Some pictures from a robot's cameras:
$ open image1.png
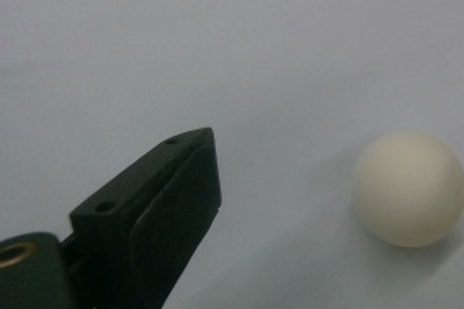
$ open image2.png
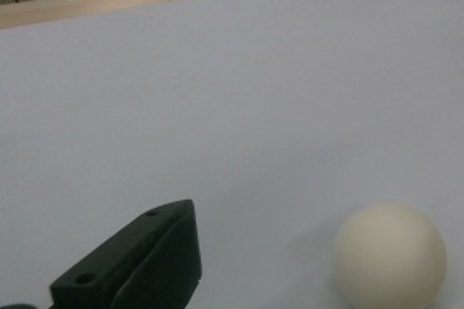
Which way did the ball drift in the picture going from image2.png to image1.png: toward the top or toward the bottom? toward the top
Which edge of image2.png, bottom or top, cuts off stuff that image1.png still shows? bottom
